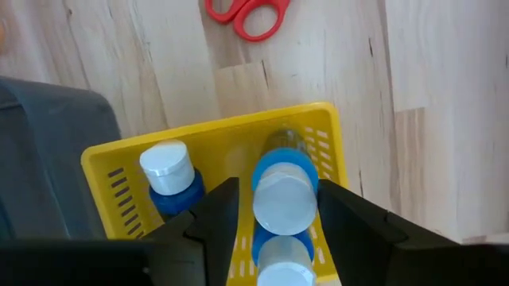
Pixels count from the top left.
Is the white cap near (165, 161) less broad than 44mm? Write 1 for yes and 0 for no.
1
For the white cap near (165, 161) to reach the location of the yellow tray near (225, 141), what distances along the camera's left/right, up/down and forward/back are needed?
Right 27mm, up 12mm and forward 59mm.
